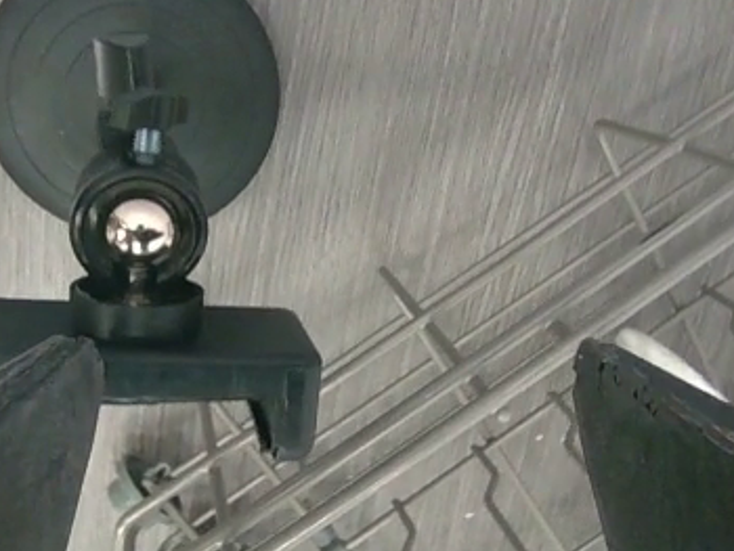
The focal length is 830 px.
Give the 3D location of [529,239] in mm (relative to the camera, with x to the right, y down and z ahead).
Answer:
(76, -17, 385)

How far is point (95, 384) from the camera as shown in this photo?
0.149 metres

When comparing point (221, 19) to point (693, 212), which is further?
point (693, 212)

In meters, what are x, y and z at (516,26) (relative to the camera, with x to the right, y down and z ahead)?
(0.065, -0.109, 0.358)

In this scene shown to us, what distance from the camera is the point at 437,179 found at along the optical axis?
37.1 centimetres

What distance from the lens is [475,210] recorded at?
382 mm

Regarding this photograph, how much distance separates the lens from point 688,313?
421mm

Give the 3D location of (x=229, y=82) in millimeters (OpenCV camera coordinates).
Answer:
(-54, -76, 320)

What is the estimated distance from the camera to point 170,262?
16.2 centimetres

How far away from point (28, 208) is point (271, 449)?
7.95 inches

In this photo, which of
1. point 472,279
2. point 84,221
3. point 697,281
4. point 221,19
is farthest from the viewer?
point 697,281

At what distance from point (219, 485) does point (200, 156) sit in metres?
0.144

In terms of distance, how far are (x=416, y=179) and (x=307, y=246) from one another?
0.187ft

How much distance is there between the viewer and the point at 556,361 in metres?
0.226

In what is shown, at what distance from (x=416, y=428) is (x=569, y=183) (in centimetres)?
14.0

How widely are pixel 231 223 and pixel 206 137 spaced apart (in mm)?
43

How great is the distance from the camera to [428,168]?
369 mm

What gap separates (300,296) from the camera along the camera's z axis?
1.217ft

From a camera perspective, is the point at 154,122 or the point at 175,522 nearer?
the point at 154,122

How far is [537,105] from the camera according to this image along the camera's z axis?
1.225ft

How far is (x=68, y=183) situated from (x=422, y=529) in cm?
25.0

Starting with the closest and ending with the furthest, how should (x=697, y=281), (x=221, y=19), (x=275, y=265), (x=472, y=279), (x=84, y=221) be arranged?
(x=84, y=221) → (x=221, y=19) → (x=275, y=265) → (x=472, y=279) → (x=697, y=281)

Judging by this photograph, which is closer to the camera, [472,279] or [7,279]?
[7,279]
